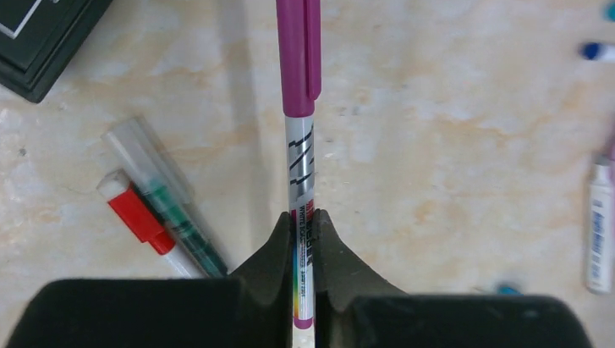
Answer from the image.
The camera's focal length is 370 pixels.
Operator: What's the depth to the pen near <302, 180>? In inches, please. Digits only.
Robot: 5.1
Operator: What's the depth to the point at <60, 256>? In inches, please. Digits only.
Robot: 6.3
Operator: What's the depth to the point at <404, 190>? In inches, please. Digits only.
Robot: 7.9
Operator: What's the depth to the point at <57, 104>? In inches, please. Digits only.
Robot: 5.6
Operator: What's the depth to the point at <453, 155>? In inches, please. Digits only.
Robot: 8.0
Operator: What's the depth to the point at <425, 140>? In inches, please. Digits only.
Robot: 7.7
